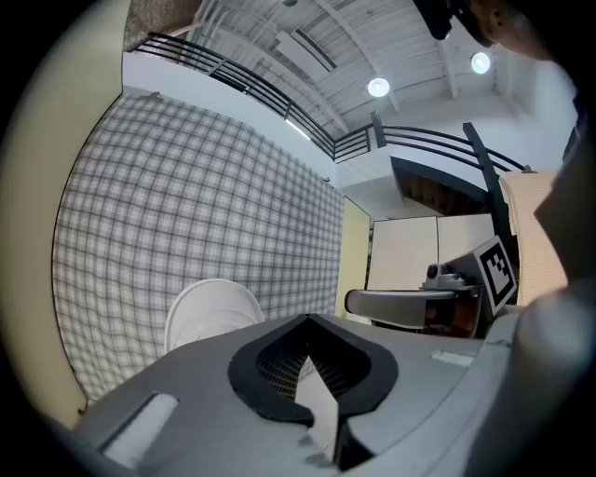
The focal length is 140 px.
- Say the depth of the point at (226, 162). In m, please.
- Around 0.565 metres
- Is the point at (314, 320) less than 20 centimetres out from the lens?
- Yes
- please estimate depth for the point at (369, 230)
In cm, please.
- Around 177.1 centimetres
